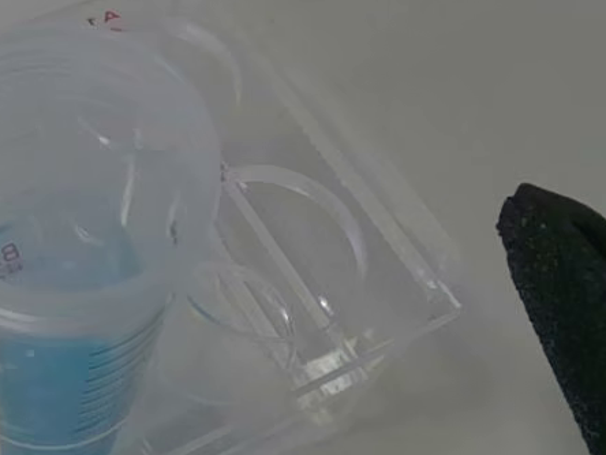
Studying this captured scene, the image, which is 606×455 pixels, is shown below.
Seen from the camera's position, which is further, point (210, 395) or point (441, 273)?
point (441, 273)

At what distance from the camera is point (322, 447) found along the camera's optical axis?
0.680 feet

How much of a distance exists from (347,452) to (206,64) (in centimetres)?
11.7

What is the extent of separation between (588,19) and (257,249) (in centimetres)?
14.2

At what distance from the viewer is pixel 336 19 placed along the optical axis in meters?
0.279

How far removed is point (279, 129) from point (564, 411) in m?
0.101

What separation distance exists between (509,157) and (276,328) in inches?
3.54

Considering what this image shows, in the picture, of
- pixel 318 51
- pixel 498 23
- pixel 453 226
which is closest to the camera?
pixel 453 226

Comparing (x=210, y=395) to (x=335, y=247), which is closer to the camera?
(x=210, y=395)

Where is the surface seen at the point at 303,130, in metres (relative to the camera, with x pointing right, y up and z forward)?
(-0.001, 0.027, 0.253)

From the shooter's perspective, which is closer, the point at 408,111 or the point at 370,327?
the point at 370,327

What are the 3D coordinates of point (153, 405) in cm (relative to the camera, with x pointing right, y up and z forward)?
(-3.4, -4.1, 20.0)

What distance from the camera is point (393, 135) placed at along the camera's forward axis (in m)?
0.260

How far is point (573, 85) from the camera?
287mm

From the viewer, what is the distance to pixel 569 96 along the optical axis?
284 millimetres

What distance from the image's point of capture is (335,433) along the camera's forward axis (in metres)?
0.209

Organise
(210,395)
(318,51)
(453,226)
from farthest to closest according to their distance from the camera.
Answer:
(318,51) > (453,226) > (210,395)

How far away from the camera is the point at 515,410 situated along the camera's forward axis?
8.85 inches

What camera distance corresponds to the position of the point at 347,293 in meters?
0.229

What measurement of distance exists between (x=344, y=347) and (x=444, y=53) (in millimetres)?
106

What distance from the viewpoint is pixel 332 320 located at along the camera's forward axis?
0.224 meters

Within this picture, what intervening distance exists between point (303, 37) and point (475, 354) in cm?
10.6

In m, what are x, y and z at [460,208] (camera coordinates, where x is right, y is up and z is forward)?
(0.040, 0.005, 0.252)
